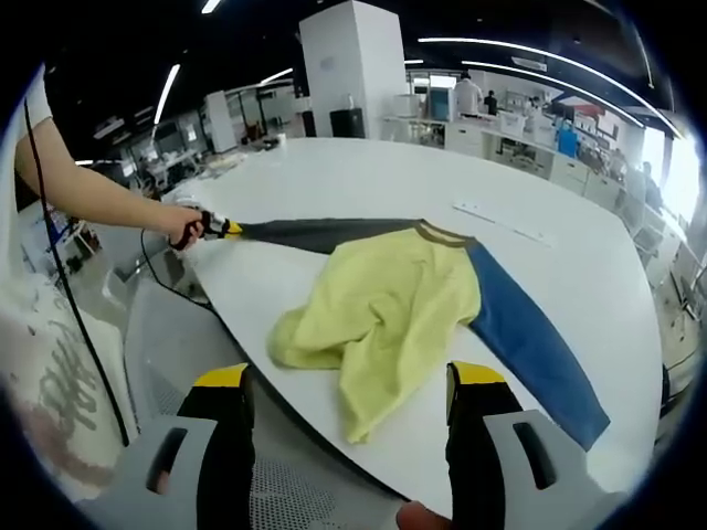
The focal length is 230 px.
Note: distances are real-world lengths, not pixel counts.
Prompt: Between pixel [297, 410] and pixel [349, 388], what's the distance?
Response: Around 2.9 inches, point to point.

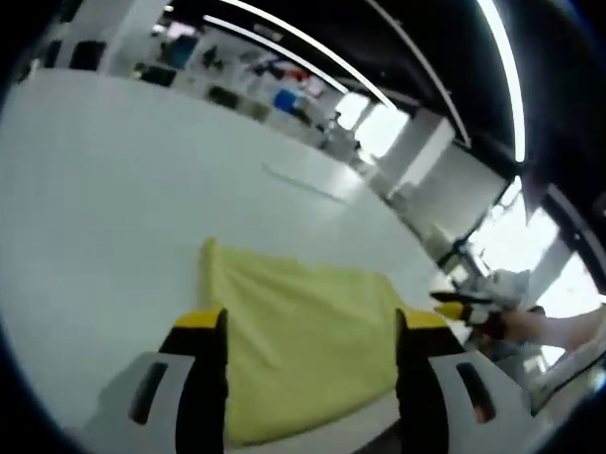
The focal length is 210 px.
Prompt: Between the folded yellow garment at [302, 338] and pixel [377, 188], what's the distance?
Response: Around 156.4 inches, point to point.

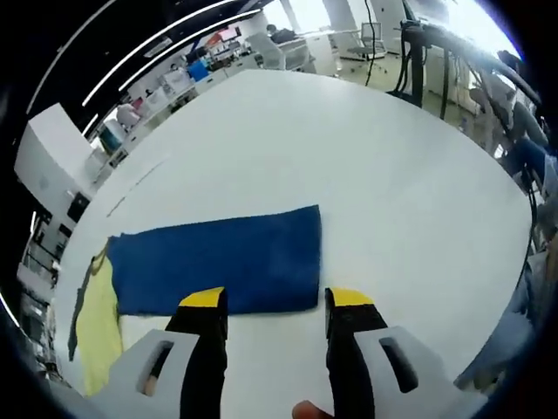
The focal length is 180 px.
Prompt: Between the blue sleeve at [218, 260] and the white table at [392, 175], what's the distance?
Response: Around 7.1 inches, point to point.

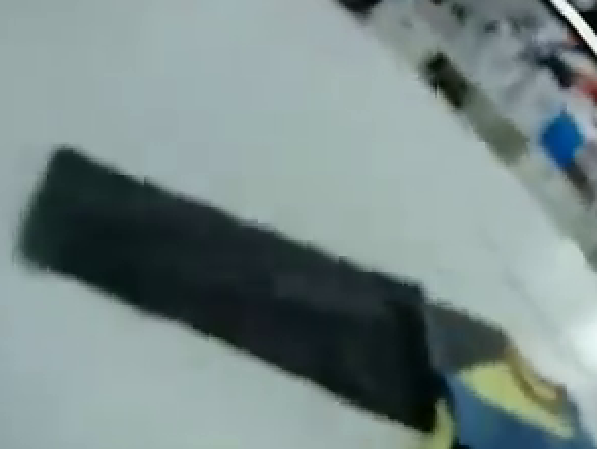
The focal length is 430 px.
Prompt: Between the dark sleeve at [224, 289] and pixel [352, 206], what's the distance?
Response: Around 7.9 inches, point to point.

